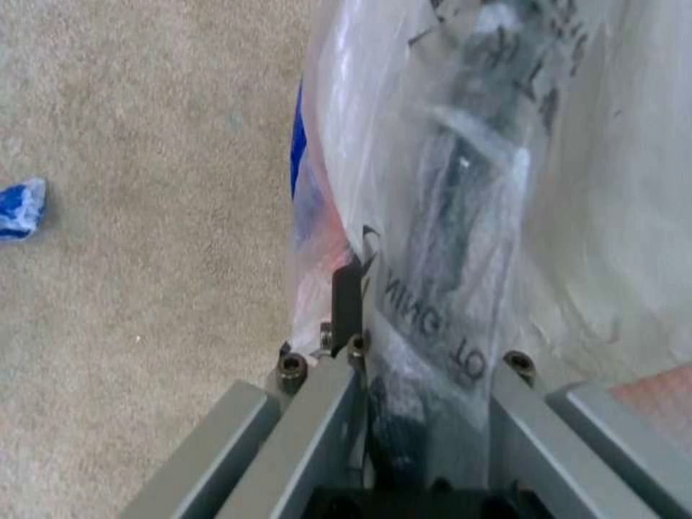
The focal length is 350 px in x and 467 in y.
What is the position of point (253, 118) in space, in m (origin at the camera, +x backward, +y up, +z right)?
(-0.390, 0.117, -0.101)

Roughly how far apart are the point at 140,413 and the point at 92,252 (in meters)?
0.14

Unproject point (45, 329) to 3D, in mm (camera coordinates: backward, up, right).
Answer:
(-355, -54, -304)

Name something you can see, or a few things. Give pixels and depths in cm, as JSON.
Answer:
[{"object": "blue scrap", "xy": [21, 207], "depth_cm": 32.2}]

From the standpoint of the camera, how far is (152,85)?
0.36m

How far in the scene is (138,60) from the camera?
0.36m

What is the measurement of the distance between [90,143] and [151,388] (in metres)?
0.20

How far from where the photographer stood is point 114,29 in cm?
35.2

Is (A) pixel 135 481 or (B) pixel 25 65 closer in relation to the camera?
(B) pixel 25 65

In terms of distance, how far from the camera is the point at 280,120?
1.305ft

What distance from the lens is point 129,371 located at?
37.5cm

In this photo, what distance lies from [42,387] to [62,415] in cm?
2.9

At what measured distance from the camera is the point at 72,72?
345mm

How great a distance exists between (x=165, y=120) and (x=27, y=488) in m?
0.32

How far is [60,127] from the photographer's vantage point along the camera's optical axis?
0.34m

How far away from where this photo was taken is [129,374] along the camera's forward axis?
1.231 ft
